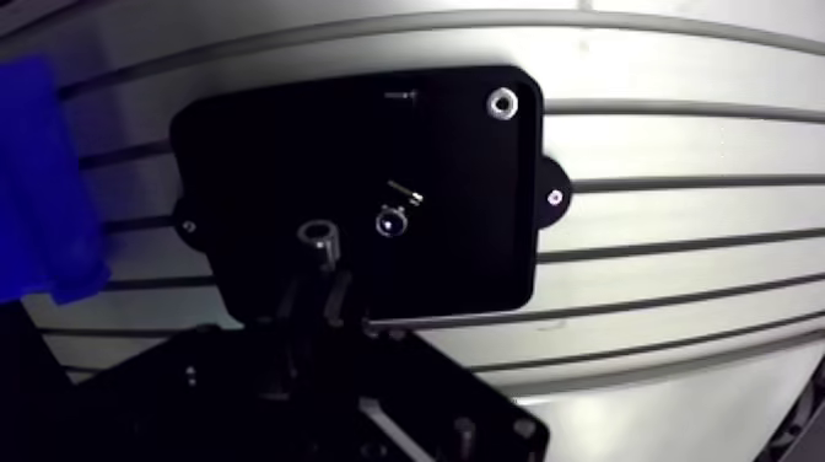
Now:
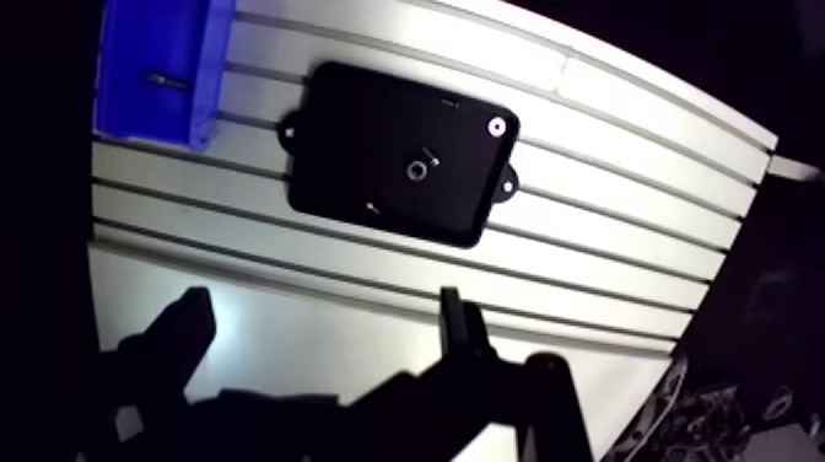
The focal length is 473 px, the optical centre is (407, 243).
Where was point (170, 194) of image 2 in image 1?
[114, 329]
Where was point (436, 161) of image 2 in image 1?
[418, 196]
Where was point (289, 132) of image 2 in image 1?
[187, 226]
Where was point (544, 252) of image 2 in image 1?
[640, 268]
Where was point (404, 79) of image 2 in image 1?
[309, 84]
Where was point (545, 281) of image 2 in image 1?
[651, 303]
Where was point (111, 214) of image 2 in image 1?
[74, 361]
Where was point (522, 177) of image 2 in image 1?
[572, 171]
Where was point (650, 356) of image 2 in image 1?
[805, 341]
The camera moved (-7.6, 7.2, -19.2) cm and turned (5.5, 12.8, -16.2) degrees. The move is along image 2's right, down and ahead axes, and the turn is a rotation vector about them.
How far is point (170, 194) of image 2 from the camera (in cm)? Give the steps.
Same point in image 1: (114, 329)
Lens distortion: too large to triangulate
Depth ≈ 46.4 cm
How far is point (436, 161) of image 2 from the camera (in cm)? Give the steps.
Same point in image 1: (418, 196)
Lens distortion: small
Corrected for the turn = (418, 196) rotated by (-5.5, -12.8, 16.2) degrees = (319, 231)
Disparity in x = 319 - 436 = -117 px
Pixels from centre = 319 - 407 = -88 px
Depth = (focal length · move right - pixels from centre · move ahead) / disparity = (473 · (-7.6) - (-88) · (-19.2)) / (-117) = (-3594.8 - 1689.6) / (-117) = -5284.4 / (-117) = 45.2 cm
